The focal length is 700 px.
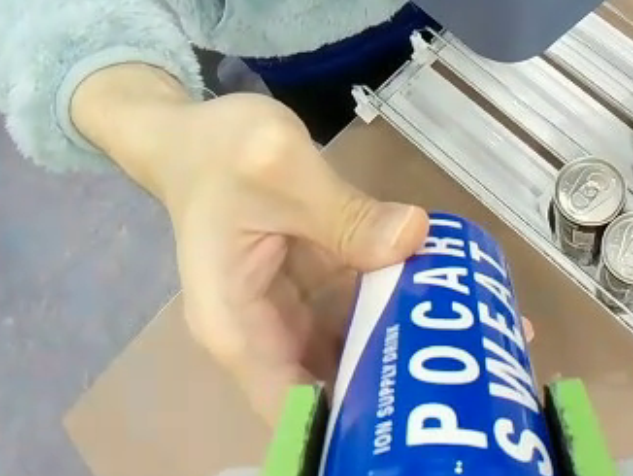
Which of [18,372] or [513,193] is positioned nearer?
[513,193]

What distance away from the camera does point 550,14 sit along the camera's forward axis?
32.0 centimetres

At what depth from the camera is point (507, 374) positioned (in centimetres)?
13.4

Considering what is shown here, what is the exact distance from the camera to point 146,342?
67.0 cm

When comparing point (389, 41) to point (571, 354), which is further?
point (389, 41)

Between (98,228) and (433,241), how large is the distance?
1.73 m

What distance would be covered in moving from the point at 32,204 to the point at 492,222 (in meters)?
1.64

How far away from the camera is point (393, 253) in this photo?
0.19 metres

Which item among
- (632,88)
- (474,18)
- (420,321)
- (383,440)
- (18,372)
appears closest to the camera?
(383,440)

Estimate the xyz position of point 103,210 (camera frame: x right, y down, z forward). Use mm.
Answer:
(-573, -67, 1823)

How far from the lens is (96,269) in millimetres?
1772

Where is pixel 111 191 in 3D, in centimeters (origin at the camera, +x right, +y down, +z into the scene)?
(-55.5, -11.9, 183.6)

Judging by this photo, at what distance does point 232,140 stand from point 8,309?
5.981 feet

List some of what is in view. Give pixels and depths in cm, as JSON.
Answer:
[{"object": "blue-and-white can", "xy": [437, 438], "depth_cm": 11.1}, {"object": "white dispenser", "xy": [486, 107], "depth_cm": 62.3}]

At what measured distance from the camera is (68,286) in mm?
1781

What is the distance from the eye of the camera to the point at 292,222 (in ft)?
0.70

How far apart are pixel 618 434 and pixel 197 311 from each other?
1.393 ft

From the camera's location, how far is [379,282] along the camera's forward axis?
7.23 inches
